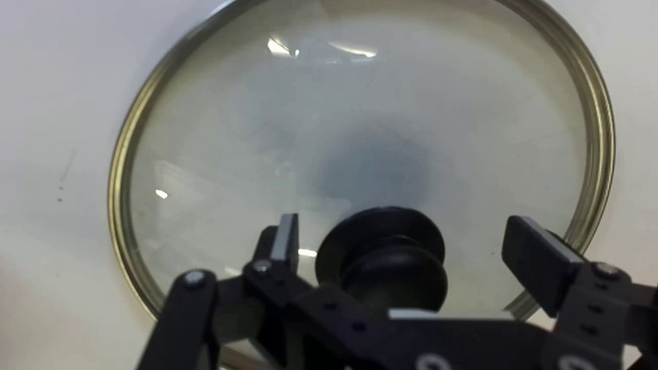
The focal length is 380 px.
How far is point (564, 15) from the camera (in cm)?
16.5
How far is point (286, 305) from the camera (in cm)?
9.4
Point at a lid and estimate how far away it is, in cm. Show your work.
Position in the image: (327, 108)
Endpoints: (115, 156), (613, 159)
Apparent size = sqrt((613 - 115)**2 + (159 - 156)**2) = 498 px
Physical size ~ 24.2 cm
Depth = focal length * physical size / apparent size = 380 * 24.2 / 498 = 18.5 cm
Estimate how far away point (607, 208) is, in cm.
21.3
